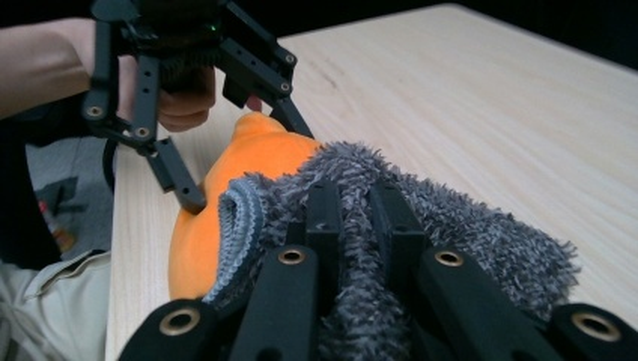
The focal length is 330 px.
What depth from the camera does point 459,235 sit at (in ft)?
0.311

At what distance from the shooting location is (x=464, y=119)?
1.152ft

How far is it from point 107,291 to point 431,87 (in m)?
0.420

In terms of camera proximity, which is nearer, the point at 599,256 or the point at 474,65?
the point at 599,256

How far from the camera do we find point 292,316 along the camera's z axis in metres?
0.052

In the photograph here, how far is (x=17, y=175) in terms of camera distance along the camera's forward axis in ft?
1.280

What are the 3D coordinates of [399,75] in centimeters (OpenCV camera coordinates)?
(10.7, -13.9, 43.3)

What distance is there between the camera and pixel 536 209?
0.255 m

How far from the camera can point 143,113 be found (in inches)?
6.42

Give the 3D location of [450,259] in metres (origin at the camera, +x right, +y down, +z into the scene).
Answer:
(0.028, 0.017, 0.068)

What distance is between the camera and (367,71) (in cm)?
44.8

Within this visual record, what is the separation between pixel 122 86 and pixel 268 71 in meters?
0.082

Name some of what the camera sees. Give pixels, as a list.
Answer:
- toy [218,203]
- cloth [422,218]

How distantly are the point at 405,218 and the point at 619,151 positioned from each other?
34.2 cm

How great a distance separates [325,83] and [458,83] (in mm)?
167

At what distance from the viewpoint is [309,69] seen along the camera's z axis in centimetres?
46.2

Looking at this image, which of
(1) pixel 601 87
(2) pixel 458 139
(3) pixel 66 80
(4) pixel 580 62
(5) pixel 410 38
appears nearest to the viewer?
(3) pixel 66 80
